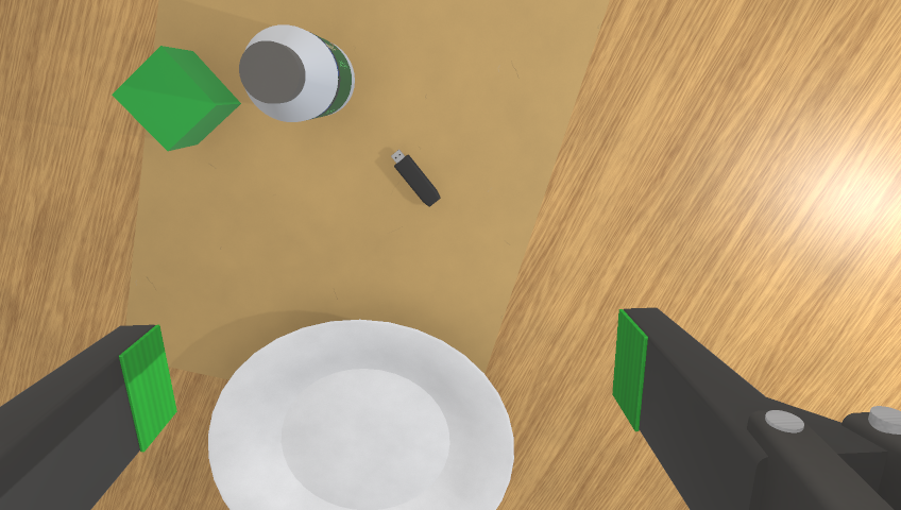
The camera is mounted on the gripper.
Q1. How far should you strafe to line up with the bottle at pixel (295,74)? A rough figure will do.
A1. About 2 inches left.

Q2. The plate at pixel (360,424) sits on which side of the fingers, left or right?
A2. The plate at pixel (360,424)? left.

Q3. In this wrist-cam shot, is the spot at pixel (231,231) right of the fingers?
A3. No

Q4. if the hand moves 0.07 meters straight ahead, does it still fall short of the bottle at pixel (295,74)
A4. Yes

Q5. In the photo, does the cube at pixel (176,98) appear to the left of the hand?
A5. Yes

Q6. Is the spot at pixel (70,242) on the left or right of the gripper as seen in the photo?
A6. left

